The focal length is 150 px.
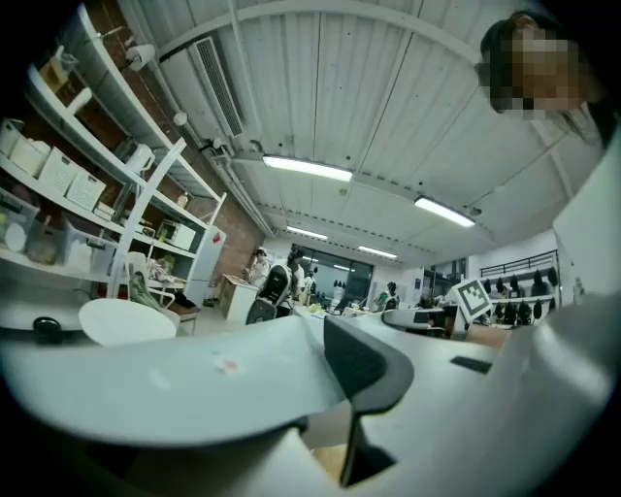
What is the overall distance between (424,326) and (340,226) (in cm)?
387.7

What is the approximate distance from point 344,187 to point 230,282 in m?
3.008

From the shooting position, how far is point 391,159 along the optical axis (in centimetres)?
163.3

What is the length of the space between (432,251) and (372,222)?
92.98 inches

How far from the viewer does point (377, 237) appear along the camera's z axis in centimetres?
392.4

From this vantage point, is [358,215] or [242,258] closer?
[358,215]

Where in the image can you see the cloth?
[229,366]

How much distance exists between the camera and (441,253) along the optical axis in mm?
3586

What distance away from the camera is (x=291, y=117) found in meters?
1.439

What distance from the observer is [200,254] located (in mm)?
1718

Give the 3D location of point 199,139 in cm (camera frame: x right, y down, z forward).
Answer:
(-161.8, -155.0, 149.7)

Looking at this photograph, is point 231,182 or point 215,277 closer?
point 231,182

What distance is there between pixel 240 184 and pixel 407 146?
2.762m

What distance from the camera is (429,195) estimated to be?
1.930 m

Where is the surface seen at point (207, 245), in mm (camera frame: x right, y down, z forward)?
(-1495, -23, 1824)

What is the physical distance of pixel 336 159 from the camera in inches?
76.34

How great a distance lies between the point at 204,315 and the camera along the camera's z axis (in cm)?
212.8

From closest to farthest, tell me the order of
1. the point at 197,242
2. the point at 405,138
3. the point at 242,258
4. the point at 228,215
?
the point at 405,138 < the point at 197,242 < the point at 228,215 < the point at 242,258
